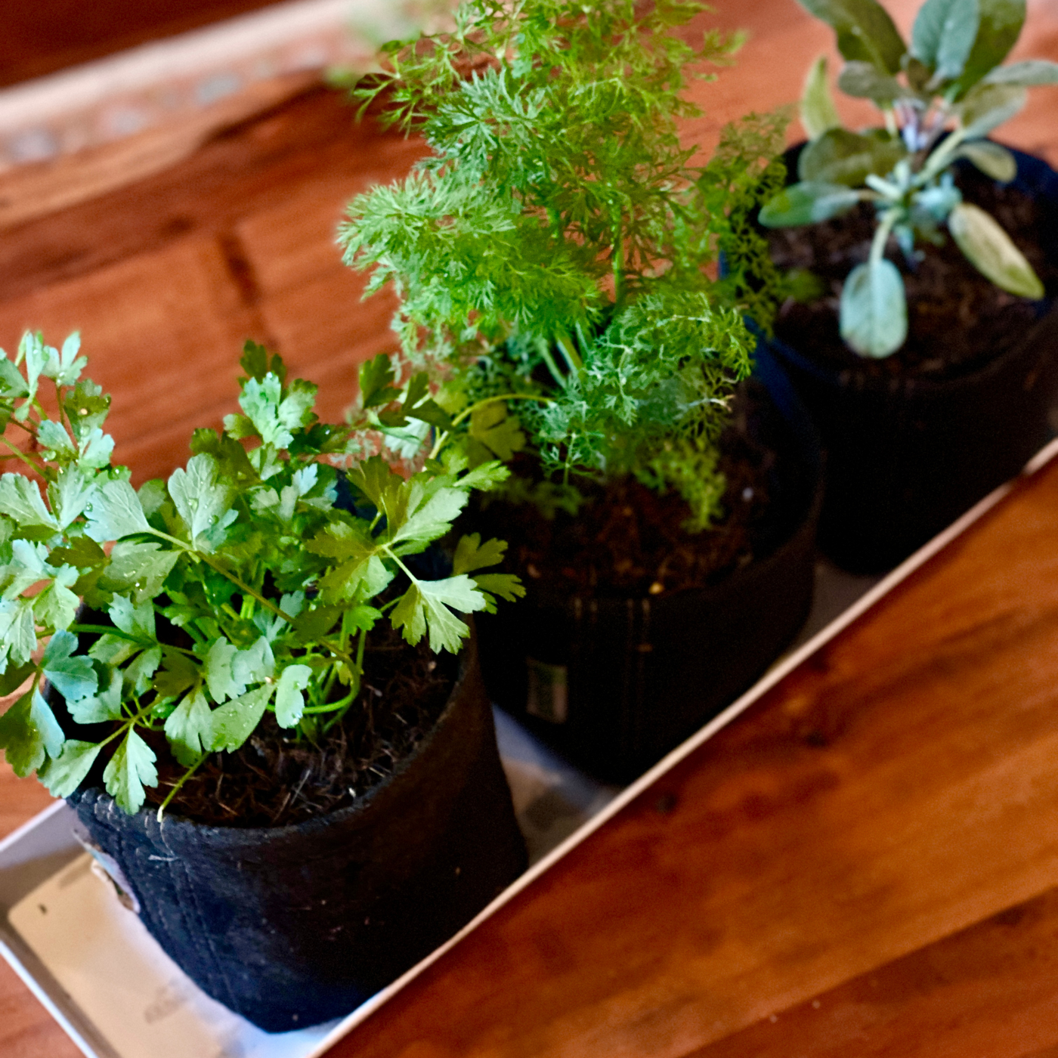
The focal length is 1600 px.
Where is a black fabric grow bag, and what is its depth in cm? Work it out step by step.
Position in the image: (326, 876)
Edge pixels: (155, 936), (513, 812)
Apparent size = sqrt((513 - 155)^2 + (936 - 812)^2) = 379 px
Actual size: about 15.0 cm
Distance = focal length * actual size / apparent size = 1600 * 15.0 / 379 = 63.3 cm
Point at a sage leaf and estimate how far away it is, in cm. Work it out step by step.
Position in the image: (849, 158)
Edge pixels: (798, 164), (906, 150)
Apparent size = sqrt((906 - 798)^2 + (164 - 150)^2) = 109 px
Actual size: about 5.3 cm
Distance = focal length * actual size / apparent size = 1600 * 5.3 / 109 = 77.8 cm
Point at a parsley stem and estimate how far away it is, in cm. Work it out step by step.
Position in the image: (248, 590)
Edge pixels: (153, 527), (354, 664)
Apparent size = sqrt((354 - 153)^2 + (664 - 527)^2) = 243 px
Actual size: about 8.5 cm
Distance = focal length * actual size / apparent size = 1600 * 8.5 / 243 = 56.0 cm
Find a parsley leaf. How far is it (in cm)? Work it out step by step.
Position in the image: (130, 772)
Edge pixels: (125, 811), (135, 732)
Apparent size = sqrt((135 - 125)^2 + (811 - 732)^2) = 80 px
Actual size: about 2.8 cm
Distance = focal length * actual size / apparent size = 1600 * 2.8 / 80 = 56.0 cm
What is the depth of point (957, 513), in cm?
84.9
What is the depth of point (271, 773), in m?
0.630
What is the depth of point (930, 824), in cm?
75.8
